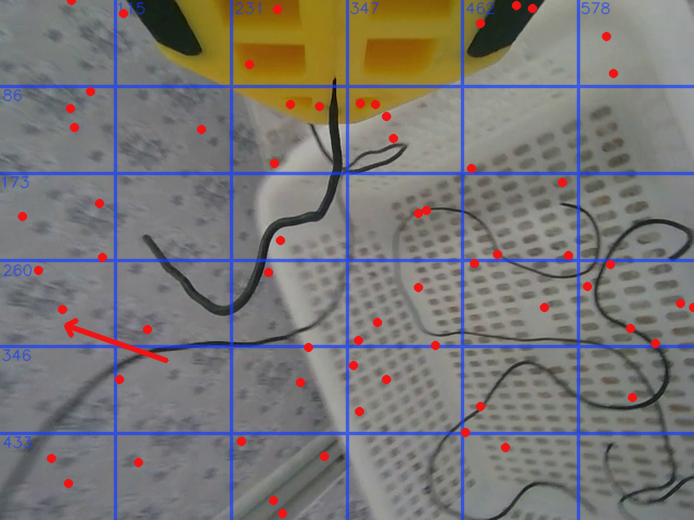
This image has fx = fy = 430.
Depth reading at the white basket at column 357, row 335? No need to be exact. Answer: In this image, the depth of the white basket at column 357, row 335 is roughly 34 centimetres.
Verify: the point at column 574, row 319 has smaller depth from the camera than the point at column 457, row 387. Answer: yes
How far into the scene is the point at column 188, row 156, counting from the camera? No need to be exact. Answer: The point at column 188, row 156 is at a depth of 48 centimetres.
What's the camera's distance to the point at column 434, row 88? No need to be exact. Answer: As far as I can tell, the point at column 434, row 88 is 7 centimetres from the camera.
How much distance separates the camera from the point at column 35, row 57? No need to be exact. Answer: The point at column 35, row 57 has a depth from the camera of 38 centimetres.
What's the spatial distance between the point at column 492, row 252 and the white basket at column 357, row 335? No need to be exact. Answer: The Euclidean distance from the point at column 492, row 252 to the white basket at column 357, row 335 measures 12 centimetres.
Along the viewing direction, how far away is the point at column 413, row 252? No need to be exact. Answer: The image puts the point at column 413, row 252 at a depth of 35 centimetres.
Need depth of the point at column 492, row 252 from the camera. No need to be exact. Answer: The depth of the point at column 492, row 252 is 31 centimetres.
